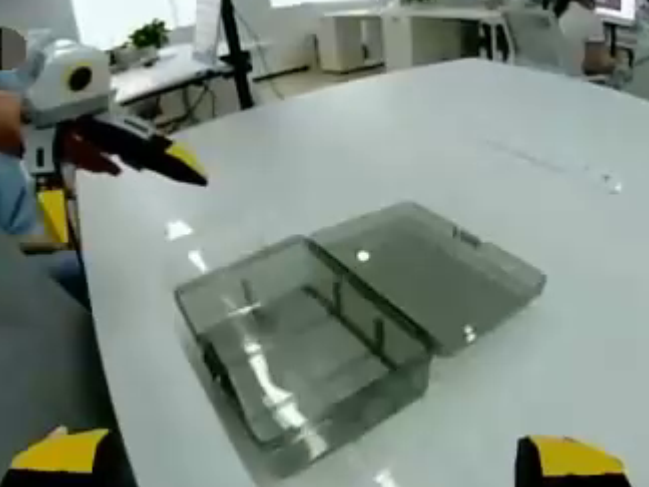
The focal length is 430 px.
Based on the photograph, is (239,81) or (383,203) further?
(239,81)

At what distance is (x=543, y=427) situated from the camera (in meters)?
0.22

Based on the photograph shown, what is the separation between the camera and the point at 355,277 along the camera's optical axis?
0.30 meters

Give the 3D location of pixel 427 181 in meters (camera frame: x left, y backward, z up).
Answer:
(-0.127, -0.509, 0.077)

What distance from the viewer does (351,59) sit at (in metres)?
4.70

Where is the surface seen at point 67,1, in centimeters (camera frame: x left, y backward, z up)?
(287.3, -354.0, 275.0)

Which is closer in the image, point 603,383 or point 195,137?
point 603,383

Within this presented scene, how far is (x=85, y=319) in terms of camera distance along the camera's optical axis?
14.37 inches

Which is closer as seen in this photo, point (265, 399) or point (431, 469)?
point (431, 469)

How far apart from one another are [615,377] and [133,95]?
0.96m

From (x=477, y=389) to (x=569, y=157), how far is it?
1.441ft

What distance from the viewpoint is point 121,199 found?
0.59m

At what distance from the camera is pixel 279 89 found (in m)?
4.42

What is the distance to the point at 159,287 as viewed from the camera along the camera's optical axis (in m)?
0.39

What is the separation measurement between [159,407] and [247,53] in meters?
1.01

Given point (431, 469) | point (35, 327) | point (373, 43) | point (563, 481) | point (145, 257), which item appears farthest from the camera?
point (373, 43)

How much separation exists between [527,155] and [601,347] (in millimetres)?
364

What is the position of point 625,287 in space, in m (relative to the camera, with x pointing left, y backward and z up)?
(-0.265, -0.303, -0.037)

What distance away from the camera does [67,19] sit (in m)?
3.62

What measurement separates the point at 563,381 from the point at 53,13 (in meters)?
5.31

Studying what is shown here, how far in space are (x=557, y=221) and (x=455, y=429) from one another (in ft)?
0.90

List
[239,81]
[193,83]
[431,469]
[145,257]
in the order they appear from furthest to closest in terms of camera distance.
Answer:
[239,81], [193,83], [145,257], [431,469]

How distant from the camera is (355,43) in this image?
15.195 feet
